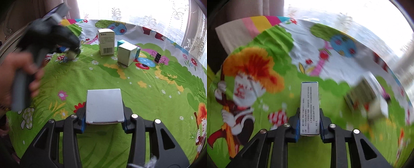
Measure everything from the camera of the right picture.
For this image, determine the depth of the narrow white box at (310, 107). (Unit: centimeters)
9.9 cm
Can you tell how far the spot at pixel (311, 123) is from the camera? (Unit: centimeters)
8.7 cm
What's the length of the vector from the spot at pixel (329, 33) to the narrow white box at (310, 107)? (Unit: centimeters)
25.3 cm
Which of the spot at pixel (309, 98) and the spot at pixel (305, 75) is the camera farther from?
the spot at pixel (305, 75)
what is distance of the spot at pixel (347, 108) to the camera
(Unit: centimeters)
14.4 cm
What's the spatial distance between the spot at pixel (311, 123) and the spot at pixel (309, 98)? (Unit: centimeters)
3.5 cm
